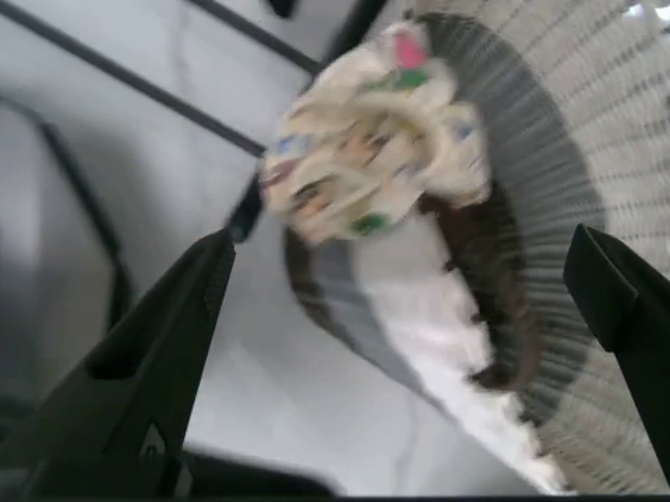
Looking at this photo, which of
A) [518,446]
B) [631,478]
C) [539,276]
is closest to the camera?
[518,446]

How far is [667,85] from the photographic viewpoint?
1.268 feet

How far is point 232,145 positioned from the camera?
688 millimetres

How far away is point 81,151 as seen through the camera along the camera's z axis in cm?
63.3

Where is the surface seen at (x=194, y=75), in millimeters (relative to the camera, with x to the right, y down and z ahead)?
(-204, -257, 677)

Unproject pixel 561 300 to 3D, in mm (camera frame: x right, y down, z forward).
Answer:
(294, 64, 568)

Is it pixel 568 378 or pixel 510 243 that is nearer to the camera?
pixel 568 378

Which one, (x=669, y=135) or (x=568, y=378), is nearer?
(x=669, y=135)

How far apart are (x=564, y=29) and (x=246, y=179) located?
1.504 feet

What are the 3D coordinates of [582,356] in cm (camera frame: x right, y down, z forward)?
(28.4, 12.1, 49.8)

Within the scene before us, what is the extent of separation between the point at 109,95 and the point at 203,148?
13.8cm

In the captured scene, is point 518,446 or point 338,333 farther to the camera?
point 338,333

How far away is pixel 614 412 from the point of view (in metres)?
0.429

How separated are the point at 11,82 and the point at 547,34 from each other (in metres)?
0.656

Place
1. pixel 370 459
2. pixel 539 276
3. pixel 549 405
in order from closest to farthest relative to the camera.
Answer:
pixel 549 405, pixel 539 276, pixel 370 459

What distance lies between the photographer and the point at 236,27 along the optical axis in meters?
0.698

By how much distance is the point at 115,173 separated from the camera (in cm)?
64.4

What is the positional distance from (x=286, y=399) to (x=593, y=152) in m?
0.539

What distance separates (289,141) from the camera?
242 mm

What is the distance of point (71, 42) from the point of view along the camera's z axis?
63.0 cm

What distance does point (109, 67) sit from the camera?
64.4 cm

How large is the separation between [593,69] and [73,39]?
0.651 meters

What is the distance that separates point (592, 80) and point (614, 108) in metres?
0.037
